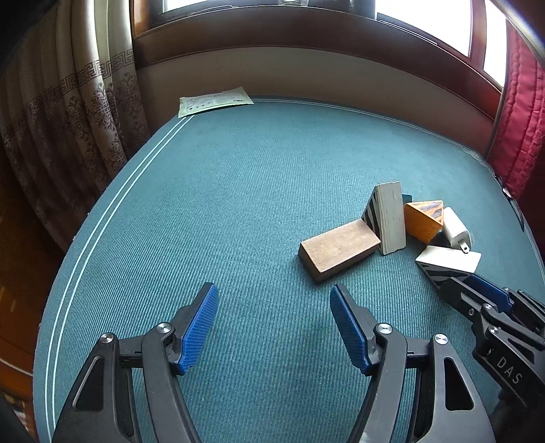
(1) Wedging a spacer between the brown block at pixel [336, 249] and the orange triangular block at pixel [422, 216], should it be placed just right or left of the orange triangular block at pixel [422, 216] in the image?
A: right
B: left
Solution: B
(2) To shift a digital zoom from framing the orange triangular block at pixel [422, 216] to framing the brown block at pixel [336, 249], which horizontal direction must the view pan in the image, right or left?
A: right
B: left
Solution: B
